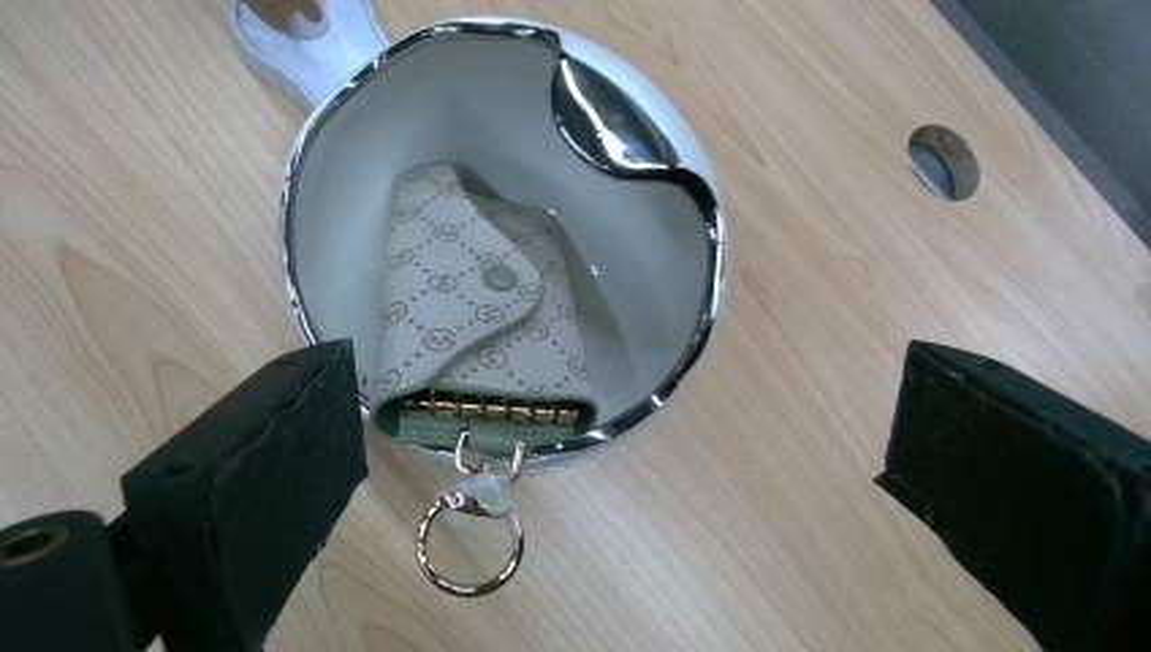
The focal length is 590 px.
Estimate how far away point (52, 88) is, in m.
0.236
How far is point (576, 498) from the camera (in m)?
0.243
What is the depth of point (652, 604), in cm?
24.0
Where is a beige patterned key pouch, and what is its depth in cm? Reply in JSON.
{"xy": [481, 362], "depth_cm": 16.3}
